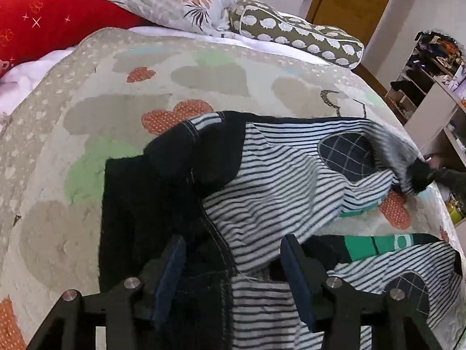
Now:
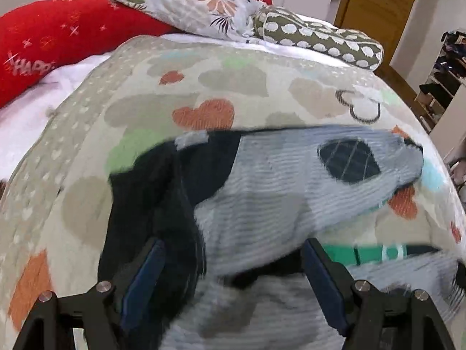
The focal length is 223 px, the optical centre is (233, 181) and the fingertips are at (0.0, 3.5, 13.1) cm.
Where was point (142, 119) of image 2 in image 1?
[107, 126]
